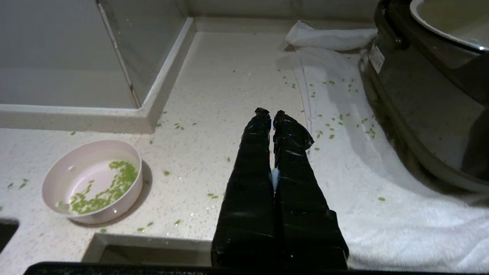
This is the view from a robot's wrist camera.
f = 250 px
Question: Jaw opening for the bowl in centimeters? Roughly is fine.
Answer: 12 cm

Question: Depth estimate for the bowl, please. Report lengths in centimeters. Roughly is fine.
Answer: 34 cm

